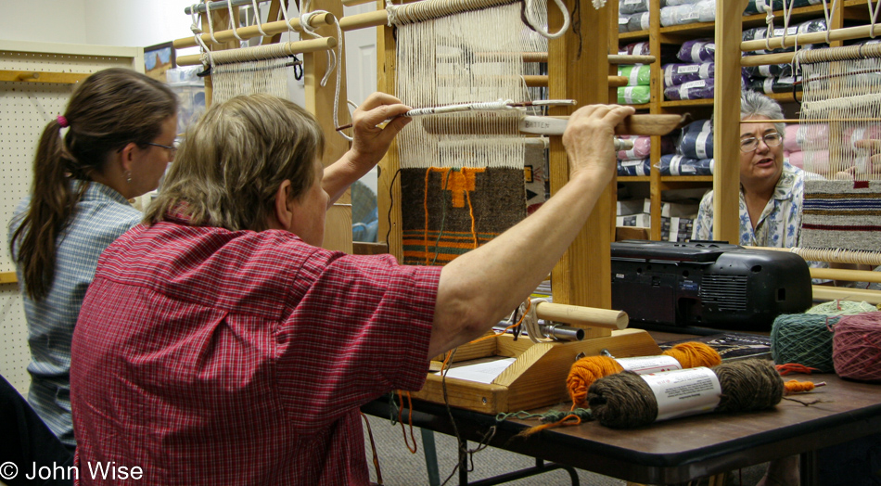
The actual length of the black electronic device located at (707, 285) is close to 0.45 m.
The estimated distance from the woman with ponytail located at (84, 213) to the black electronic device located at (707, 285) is 1.36 m.
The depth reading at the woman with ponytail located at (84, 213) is 2.11 m.
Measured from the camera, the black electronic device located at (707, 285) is 2.57 m away.
